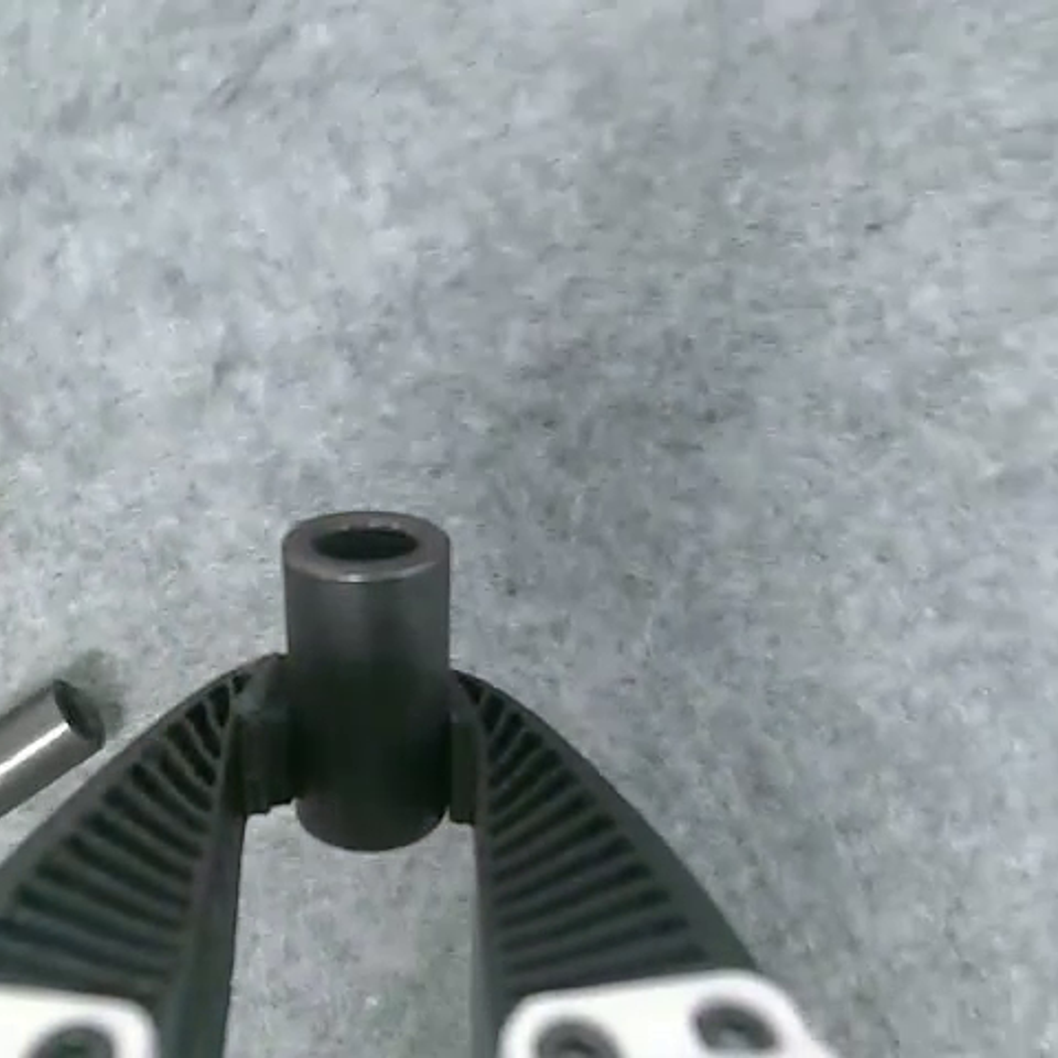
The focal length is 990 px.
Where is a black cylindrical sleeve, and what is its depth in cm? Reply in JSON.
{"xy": [364, 629], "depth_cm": 11.0}
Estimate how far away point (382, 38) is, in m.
0.237
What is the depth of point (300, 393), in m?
0.225
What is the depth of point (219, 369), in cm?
22.7
